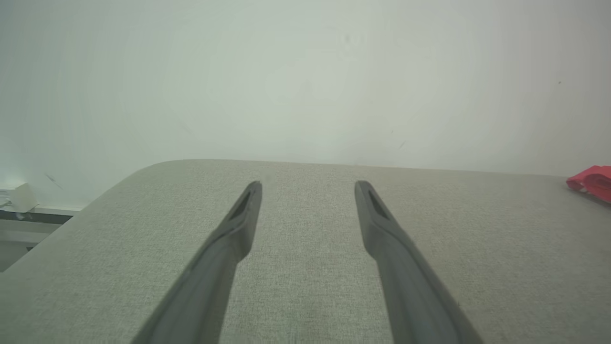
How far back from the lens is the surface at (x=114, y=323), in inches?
7.3 inches
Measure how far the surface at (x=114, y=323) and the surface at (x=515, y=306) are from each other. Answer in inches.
14.2 inches
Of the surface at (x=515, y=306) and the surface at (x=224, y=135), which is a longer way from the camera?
the surface at (x=224, y=135)
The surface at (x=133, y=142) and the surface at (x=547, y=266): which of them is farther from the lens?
the surface at (x=133, y=142)
